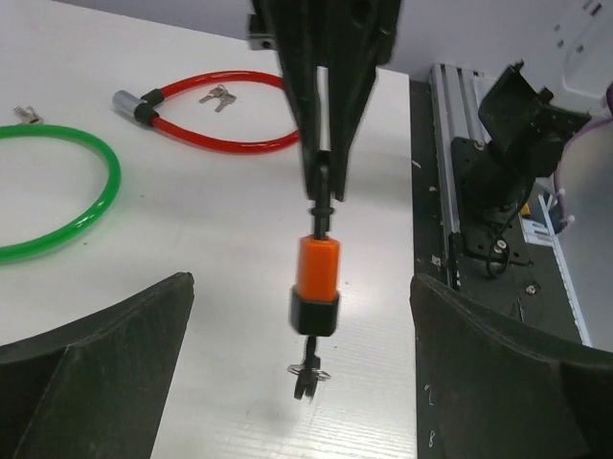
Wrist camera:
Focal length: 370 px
Camera-to-point 88,295 range, in metres? No need to be exact. Leave out the unit. Answer: 0.32
Please tell me the depth of point 349,139 as seen from the camera. (in metres) No need to be exact. Leave out the unit. Answer: 0.16
How far does point 153,30 lie from the point of view of this shot, in metres? No need to be exact. Leave out the unit. Answer: 0.59
From the camera, how far is point 375,41, in metres? No need to be exact. Leave out the unit. Answer: 0.18
What's the z-distance of point 38,229 from the camera, in metres? No need to be exact. Leave out the unit. Answer: 0.35
